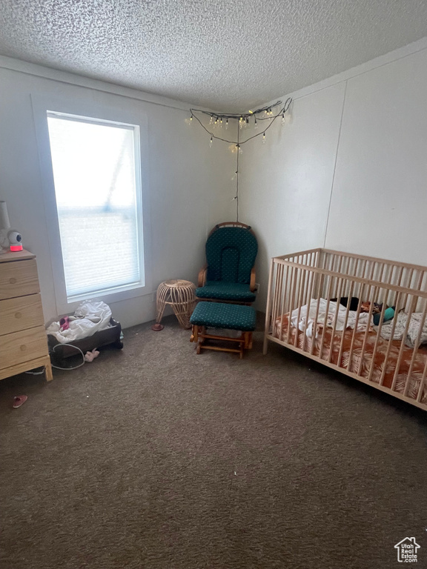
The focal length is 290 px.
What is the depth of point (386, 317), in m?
2.28
